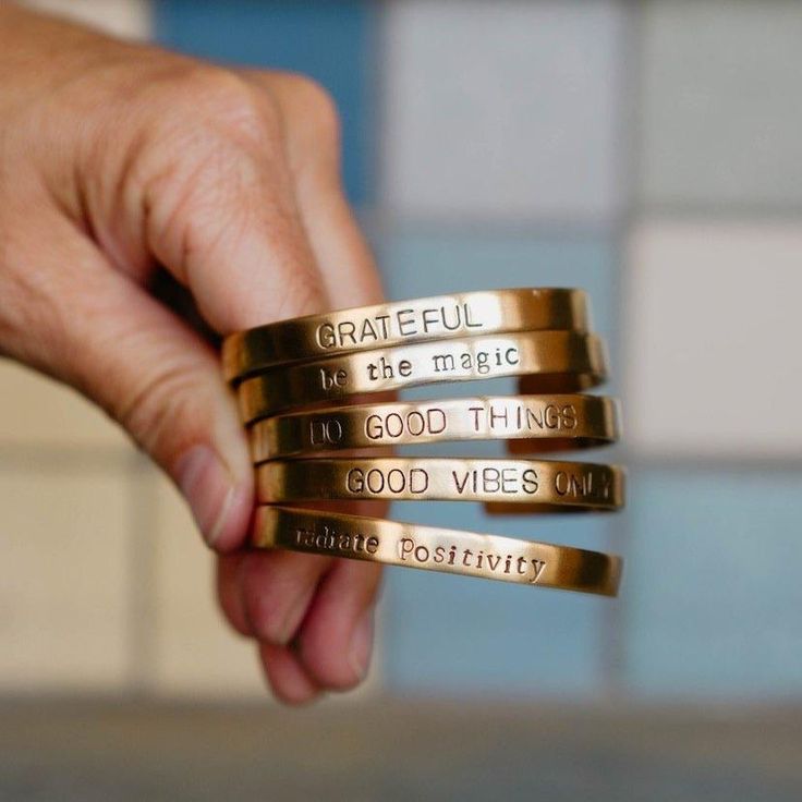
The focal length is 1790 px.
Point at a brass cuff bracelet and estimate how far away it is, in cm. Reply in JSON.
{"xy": [435, 549], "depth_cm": 28.7}
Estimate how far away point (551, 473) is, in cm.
29.0
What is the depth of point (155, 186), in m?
0.30
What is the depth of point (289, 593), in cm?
31.9
